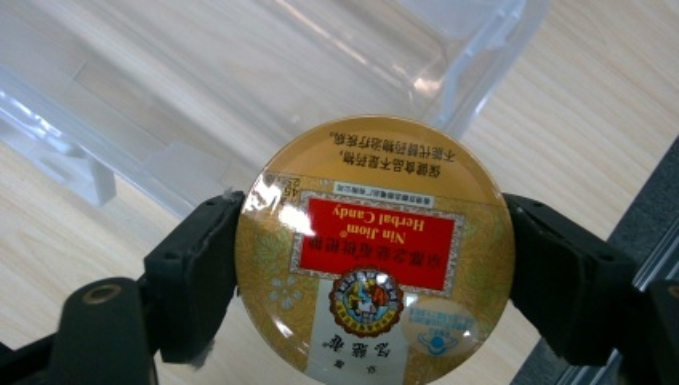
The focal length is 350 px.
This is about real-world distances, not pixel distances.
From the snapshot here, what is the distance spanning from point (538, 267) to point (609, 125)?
25.1 cm

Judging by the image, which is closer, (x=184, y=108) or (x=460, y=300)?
(x=460, y=300)

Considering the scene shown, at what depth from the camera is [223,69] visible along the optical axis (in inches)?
9.66

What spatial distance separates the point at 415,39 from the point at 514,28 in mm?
77

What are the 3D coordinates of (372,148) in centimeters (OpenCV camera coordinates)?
(0.8, -1.0, 8.2)

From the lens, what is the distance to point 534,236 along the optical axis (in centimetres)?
7.9

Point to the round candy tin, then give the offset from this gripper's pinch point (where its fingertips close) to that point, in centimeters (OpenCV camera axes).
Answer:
(373, 255), offset (-0.1, 0.8, -3.1)

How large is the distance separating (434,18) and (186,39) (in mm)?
180

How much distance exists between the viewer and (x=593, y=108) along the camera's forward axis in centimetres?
26.0

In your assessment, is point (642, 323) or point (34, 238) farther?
point (34, 238)

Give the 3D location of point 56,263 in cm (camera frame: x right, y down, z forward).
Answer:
(-19.4, 4.9, 23.8)

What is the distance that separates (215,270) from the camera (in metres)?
0.076

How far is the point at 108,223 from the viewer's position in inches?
9.44

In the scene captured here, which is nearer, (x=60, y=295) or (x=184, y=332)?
(x=184, y=332)

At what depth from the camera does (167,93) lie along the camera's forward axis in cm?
24.3

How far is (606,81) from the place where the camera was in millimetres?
261

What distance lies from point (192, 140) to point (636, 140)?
32.8cm

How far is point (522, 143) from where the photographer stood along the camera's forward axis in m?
0.256
